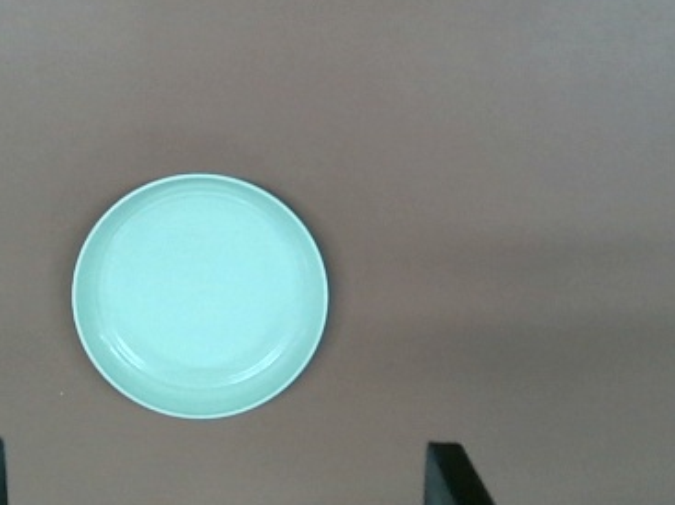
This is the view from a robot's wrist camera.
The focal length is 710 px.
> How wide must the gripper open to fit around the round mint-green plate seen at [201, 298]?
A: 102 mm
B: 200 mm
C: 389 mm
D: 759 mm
B
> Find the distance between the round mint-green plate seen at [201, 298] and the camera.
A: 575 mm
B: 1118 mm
A
